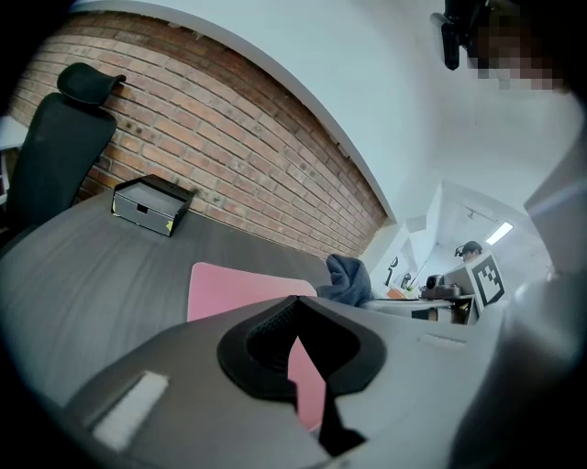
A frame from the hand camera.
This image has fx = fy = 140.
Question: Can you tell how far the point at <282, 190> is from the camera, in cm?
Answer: It's about 69.5 cm away.

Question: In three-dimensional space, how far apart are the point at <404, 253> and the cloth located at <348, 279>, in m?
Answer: Around 2.762 m, point to point.

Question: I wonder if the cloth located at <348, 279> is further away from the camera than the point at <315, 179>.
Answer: No.

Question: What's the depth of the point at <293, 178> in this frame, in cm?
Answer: Looks like 69.5 cm.

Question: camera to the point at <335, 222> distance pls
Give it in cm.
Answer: Estimated at 98.9 cm.

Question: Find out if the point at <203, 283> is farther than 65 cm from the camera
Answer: No.

